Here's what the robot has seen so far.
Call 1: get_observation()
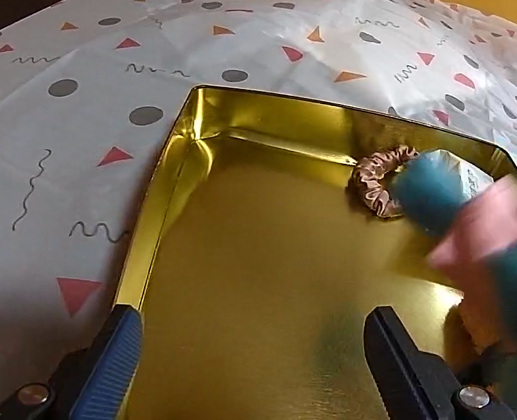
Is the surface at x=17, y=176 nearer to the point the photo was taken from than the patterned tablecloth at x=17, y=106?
Yep.
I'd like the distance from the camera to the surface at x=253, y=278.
25.3 cm.
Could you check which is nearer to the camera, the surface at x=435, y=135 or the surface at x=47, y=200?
The surface at x=47, y=200.
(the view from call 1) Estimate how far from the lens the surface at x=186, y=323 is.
22.5 cm.
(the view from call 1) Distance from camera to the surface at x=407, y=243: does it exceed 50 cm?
Nope.
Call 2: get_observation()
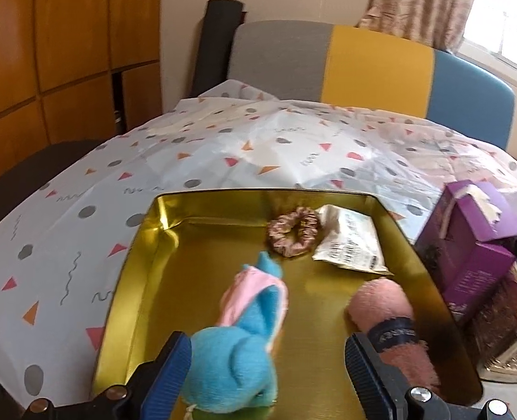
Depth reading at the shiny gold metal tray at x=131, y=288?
23.2 cm.
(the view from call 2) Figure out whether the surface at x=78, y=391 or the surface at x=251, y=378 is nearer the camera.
The surface at x=251, y=378.
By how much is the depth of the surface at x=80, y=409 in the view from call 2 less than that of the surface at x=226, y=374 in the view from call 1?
15.2 cm.
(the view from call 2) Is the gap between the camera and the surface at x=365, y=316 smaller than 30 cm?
Yep.
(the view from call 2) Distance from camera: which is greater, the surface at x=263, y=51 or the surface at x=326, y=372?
The surface at x=263, y=51.
